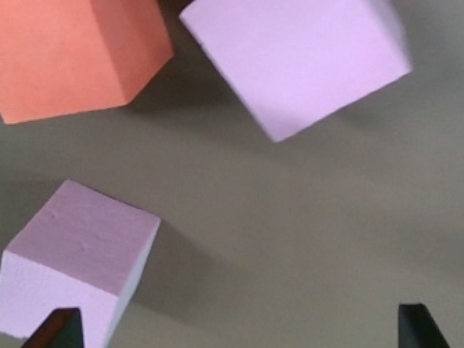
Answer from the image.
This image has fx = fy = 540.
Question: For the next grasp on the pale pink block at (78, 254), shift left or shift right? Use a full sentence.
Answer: Relative to the gripper, the pale pink block at (78, 254) is on the left.

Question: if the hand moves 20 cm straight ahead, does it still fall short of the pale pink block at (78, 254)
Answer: no

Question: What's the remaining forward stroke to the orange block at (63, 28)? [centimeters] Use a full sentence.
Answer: In the gripper's forward direction, the gap from the tips to the orange block at (63, 28) measures 4.9 cm.

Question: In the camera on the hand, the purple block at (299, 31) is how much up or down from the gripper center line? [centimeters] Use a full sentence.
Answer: In the gripper's frame, the purple block at (299, 31) sits relative to its pointing line, up or down, at 8.6 cm up.

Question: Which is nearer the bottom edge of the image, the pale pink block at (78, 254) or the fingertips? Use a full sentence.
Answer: The fingertips are nearer the bottom of the image than the pale pink block at (78, 254).

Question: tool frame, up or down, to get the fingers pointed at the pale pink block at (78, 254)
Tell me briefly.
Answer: The gripper should go down.

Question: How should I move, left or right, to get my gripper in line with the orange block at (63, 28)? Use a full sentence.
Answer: With respect to the fingers, the orange block at (63, 28) is located on the left.

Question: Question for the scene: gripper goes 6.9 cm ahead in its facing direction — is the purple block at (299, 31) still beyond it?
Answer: no

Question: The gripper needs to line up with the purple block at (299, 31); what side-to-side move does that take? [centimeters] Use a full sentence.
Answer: The sideways correction needed to align the end effector with the purple block at (299, 31) is 1.9 cm to the right.

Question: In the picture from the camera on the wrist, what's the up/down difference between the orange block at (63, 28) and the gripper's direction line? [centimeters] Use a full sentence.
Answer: In the tool frame, the up-or-down offset from the tool line to the orange block at (63, 28) is 8.8 cm up.

